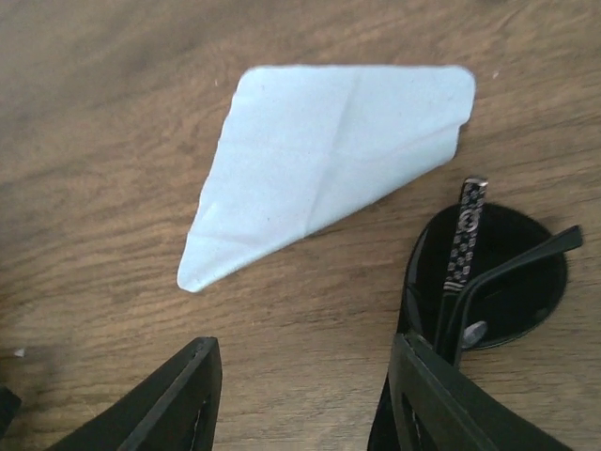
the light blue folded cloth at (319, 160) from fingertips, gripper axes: right by 0.8cm / up by 2.1cm / forward by 11.6cm
